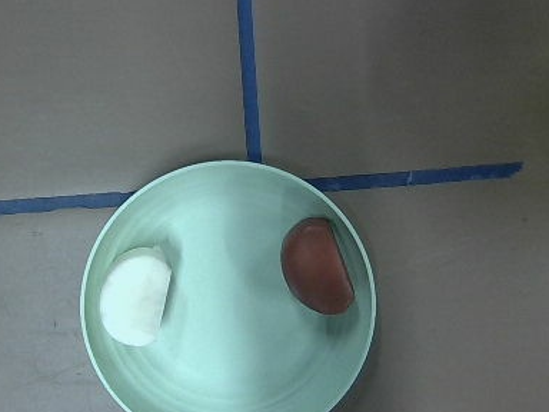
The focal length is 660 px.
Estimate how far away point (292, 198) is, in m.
0.454
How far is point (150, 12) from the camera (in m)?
0.455
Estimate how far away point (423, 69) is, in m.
0.459
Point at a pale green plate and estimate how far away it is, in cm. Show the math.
Position in the image: (246, 366)
Opposite edges: (82, 306), (375, 306)
Size in pixels = 375 - 82 = 293 px
Physical size ≈ 19.9 cm
Distance from the camera = focal length * physical size / size in pixels = 660 * 19.9 / 293 = 44.8 cm
